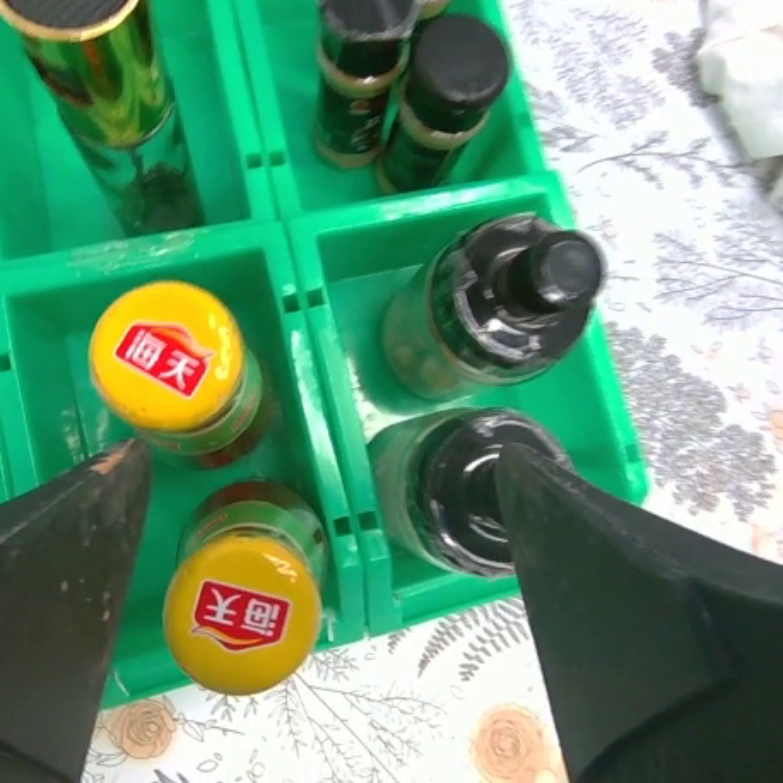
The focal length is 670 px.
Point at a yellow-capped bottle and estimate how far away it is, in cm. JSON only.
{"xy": [245, 604], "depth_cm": 13.8}
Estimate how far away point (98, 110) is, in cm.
21.3
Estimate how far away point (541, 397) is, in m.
0.316
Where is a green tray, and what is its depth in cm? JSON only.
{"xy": [305, 253], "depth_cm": 26.7}
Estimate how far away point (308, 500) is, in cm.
28.1
